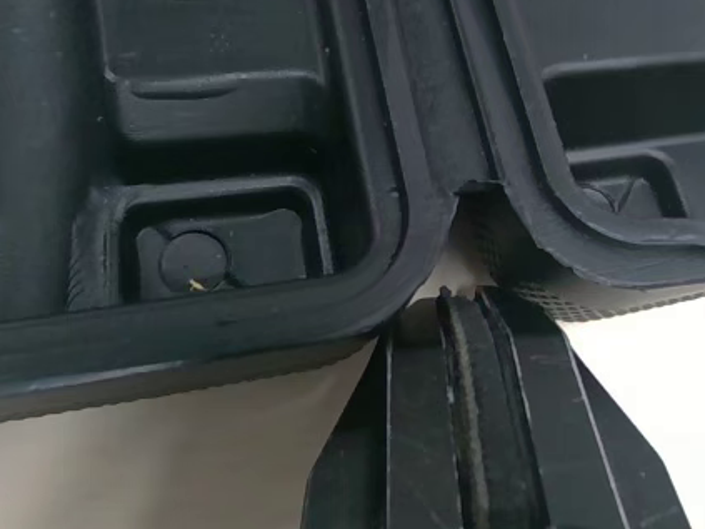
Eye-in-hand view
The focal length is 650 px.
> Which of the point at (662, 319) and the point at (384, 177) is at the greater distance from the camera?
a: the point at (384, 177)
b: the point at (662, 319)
b
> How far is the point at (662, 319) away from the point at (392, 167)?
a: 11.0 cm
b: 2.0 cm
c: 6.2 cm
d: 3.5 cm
c
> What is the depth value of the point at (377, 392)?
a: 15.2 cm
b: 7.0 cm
b
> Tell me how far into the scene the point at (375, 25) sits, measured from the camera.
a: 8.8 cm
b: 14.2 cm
a
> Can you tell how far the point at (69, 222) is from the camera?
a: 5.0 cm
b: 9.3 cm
b
